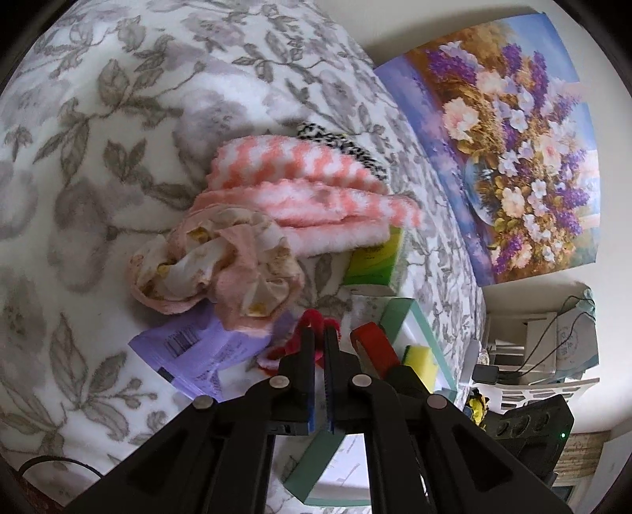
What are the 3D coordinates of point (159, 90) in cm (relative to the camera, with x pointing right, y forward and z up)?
(-11.1, 10.9, 12.9)

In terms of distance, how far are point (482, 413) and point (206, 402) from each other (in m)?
0.805

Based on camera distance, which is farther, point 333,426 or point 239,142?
point 239,142

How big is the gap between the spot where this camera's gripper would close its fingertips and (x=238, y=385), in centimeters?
6.7

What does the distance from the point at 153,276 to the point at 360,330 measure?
13.1 centimetres

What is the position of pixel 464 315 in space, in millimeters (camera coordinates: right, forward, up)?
(335, 461, -98)

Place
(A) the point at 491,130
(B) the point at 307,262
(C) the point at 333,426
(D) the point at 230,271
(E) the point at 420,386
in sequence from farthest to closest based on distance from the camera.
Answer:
(A) the point at 491,130, (B) the point at 307,262, (E) the point at 420,386, (D) the point at 230,271, (C) the point at 333,426

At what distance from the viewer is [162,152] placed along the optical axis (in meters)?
0.118

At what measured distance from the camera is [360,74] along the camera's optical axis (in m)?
0.274

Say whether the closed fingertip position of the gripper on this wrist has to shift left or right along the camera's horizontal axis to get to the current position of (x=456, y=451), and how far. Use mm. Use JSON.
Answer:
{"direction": "right", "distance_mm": 39}

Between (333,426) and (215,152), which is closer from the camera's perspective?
(333,426)

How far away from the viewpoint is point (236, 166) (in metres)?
0.133

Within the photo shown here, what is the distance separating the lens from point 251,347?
12.9 centimetres

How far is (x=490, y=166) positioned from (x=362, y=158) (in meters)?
0.341

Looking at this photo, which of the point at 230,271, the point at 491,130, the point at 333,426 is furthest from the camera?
the point at 491,130

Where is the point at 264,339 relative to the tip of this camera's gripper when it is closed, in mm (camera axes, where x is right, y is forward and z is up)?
(-31, 12, -7)

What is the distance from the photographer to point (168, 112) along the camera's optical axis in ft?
0.383

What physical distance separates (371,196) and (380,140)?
0.184 m

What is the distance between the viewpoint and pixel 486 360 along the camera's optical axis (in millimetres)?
523

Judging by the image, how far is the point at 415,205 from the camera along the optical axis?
171mm

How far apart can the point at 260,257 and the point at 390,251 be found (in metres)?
0.115

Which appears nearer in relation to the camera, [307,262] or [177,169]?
[177,169]

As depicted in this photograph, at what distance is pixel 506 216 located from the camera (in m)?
0.389

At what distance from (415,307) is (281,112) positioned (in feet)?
0.768

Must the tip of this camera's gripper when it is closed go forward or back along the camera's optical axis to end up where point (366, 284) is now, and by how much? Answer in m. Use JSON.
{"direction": "forward", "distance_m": 0.061}

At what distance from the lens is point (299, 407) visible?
0.242ft

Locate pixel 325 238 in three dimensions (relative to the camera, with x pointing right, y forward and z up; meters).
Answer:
(0.007, 0.155, 0.021)
